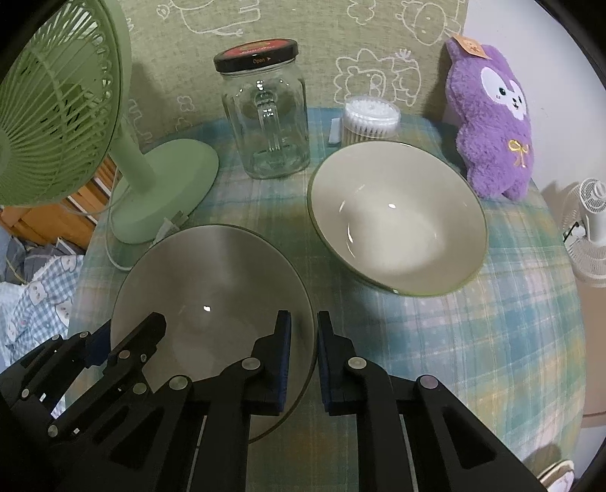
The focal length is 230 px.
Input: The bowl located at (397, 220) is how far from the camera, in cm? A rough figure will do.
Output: 18 cm.
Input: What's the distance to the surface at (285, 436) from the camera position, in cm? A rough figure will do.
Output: 14 cm.
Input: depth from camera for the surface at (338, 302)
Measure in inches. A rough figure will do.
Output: 7 in.
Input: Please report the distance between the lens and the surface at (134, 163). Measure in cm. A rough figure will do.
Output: 20 cm.
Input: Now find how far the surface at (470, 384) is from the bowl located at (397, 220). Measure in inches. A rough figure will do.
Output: 6 in.
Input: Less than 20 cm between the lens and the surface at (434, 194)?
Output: Yes.
